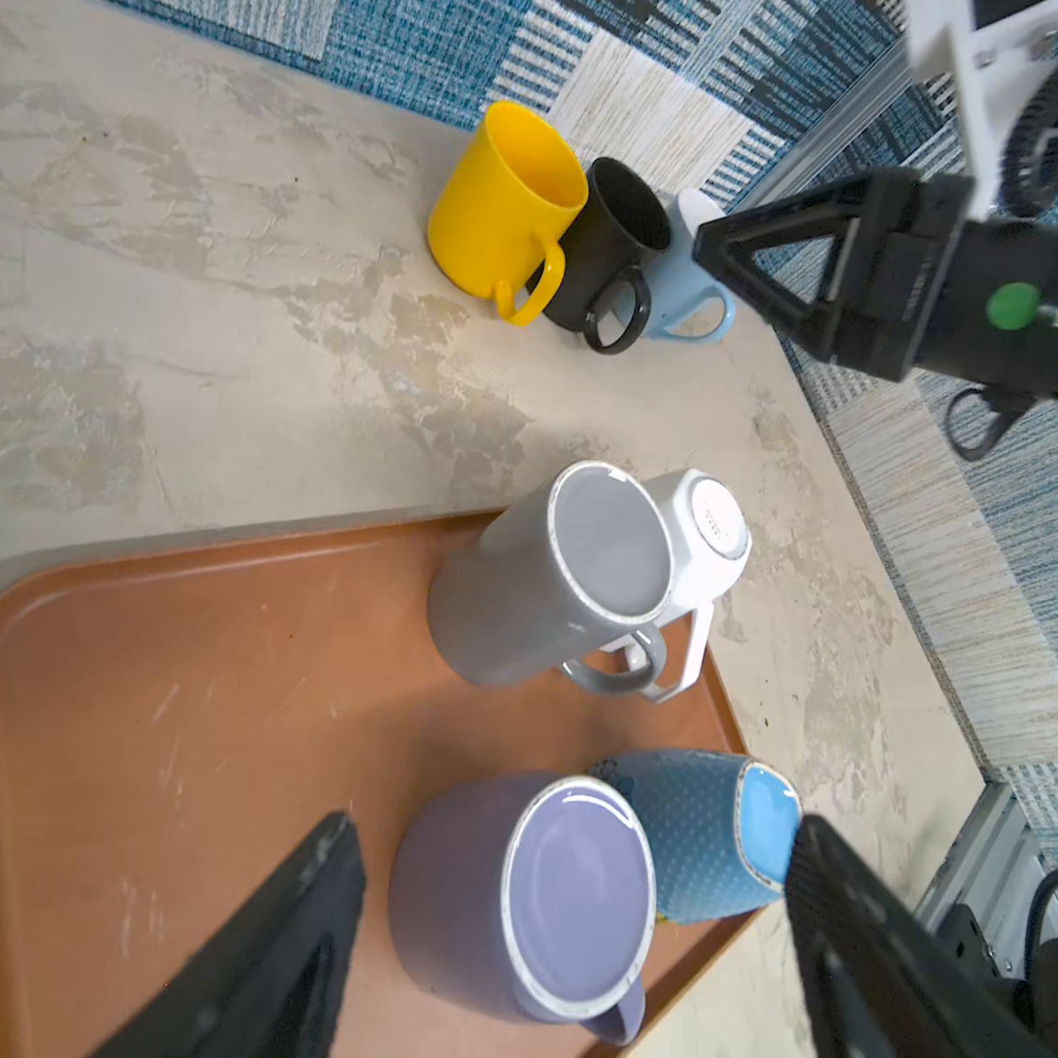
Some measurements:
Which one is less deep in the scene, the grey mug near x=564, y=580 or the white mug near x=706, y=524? grey mug
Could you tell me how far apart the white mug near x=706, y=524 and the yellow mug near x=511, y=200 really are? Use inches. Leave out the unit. 8.9
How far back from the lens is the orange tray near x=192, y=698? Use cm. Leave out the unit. 24.9
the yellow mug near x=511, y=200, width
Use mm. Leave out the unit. 80
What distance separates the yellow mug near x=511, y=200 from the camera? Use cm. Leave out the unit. 37.6
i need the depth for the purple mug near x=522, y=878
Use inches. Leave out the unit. 8.5
